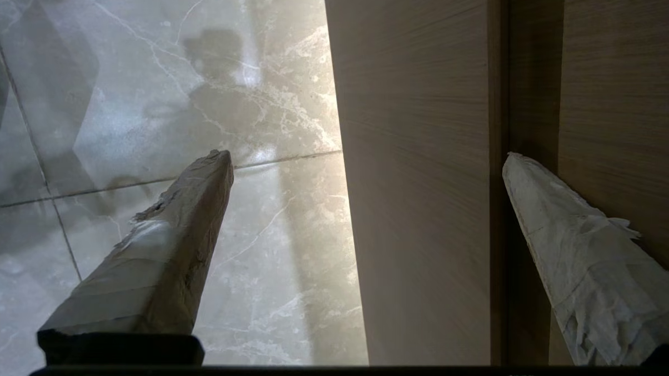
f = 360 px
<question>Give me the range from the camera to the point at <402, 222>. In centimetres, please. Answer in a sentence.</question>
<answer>The camera is separated from the point at <402, 222> by 24.0 centimetres.</answer>
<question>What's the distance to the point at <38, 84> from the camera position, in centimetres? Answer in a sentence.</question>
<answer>In this image, the depth of the point at <38, 84> is roughly 49.8 centimetres.</answer>
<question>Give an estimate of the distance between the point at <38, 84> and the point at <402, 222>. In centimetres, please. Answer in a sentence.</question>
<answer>The 3D distance between the point at <38, 84> and the point at <402, 222> comes to 55.2 centimetres.</answer>
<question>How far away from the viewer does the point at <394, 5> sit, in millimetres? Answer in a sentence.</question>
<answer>The range from the camera to the point at <394, 5> is 198 millimetres.</answer>
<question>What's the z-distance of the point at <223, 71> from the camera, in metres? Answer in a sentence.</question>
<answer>The distance between the lens and the point at <223, 71> is 0.549 metres.</answer>
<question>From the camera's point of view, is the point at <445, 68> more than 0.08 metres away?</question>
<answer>Yes</answer>
